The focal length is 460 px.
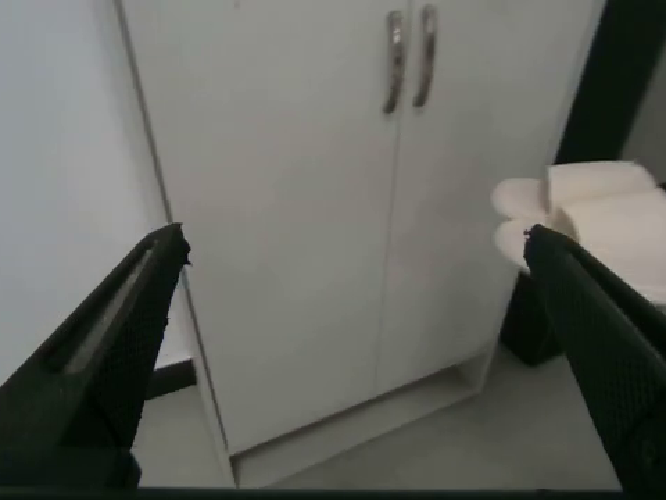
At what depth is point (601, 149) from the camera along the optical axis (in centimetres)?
60.8

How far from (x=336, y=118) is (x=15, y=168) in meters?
0.370

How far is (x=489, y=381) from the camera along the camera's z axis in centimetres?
81.8

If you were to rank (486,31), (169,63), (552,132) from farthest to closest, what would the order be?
(552,132)
(486,31)
(169,63)

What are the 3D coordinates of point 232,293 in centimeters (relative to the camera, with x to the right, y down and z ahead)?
(-9.3, 4.0, 41.4)

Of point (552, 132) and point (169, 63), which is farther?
point (552, 132)

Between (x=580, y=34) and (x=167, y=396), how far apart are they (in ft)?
2.471

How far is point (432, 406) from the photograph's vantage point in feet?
2.549

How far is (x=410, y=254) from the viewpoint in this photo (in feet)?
1.663

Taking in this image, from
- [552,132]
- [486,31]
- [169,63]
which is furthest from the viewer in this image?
[552,132]

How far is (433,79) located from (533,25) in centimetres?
11.3

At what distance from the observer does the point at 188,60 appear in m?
0.291

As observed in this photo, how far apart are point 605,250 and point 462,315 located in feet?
1.239

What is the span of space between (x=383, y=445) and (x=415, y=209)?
0.437 m

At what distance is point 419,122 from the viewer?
41.3cm

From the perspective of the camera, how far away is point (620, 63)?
552 mm

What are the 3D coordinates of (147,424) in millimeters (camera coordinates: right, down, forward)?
(-297, 279, 709)

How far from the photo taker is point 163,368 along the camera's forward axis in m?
0.719

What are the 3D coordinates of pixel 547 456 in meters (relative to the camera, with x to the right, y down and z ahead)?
(0.342, 0.330, 0.725)

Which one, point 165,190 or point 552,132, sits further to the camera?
point 552,132

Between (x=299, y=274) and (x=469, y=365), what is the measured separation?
0.472 metres

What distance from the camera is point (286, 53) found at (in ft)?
1.056
